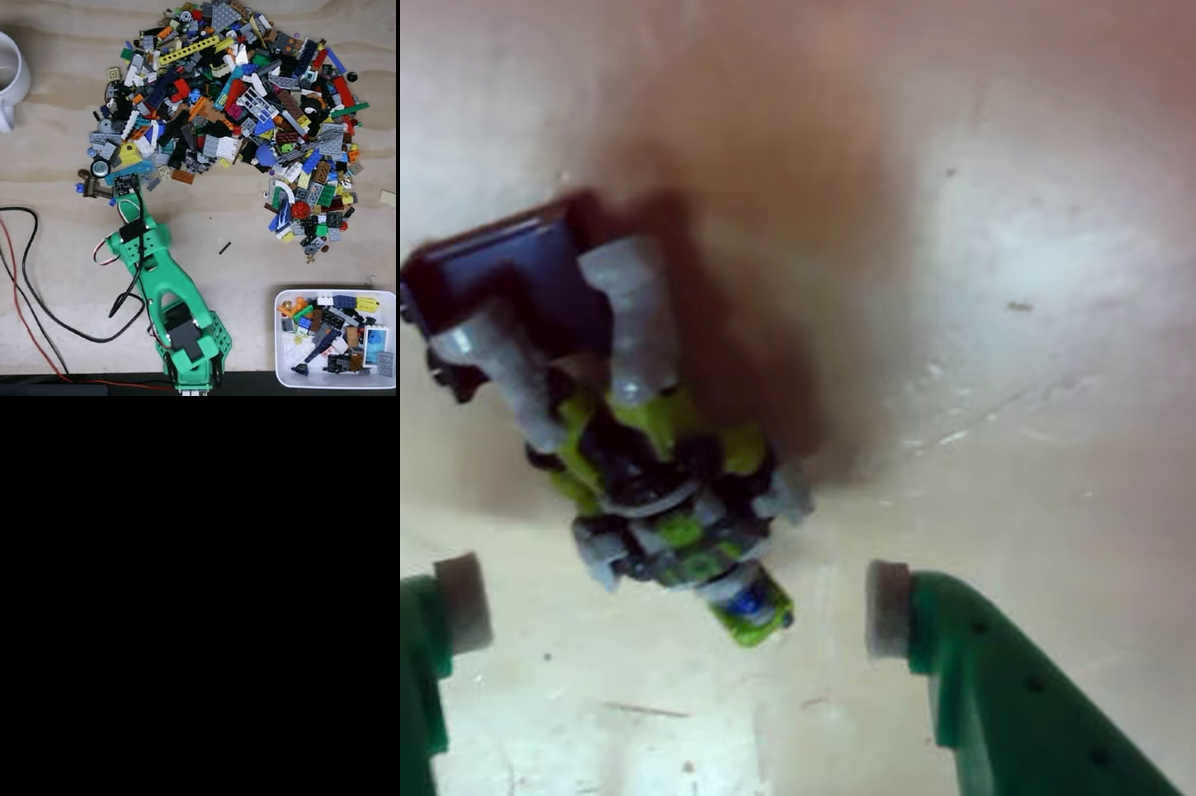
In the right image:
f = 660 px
Checking: how far is the spot at pixel x=780, y=534 from my camera right now in cm? A rough figure will do.
=> It's about 13 centimeters away.
What's the camera's distance to the spot at pixel x=424, y=25 in cm? A rough figure will do.
=> About 9 centimeters.
In the actual world, the spot at pixel x=669, y=422 is how far from the spot at pixel x=738, y=60 in cm? A rough figure will do.
=> 5 centimeters or so.
Tell me by how much the spot at pixel x=403, y=536 is farther from the camera than the spot at pixel x=738, y=60. (Unit: cm) A rough figure will do.
=> Roughly 3 centimeters farther from the camera.
